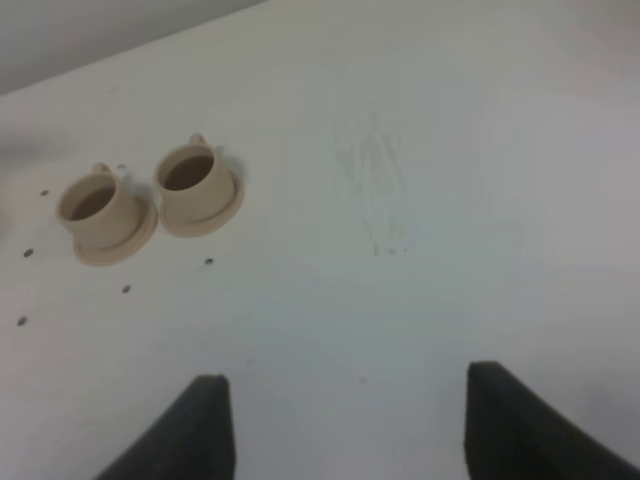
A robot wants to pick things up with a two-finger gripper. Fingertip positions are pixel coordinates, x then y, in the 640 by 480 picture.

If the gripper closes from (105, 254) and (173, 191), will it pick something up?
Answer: No

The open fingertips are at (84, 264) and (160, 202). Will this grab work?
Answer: No

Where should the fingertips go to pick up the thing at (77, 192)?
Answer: [[64, 246], [138, 189]]

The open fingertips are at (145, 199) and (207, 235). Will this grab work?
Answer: No

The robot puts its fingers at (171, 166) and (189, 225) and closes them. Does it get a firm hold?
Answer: Yes

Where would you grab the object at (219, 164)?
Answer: [[162, 218], [221, 153]]

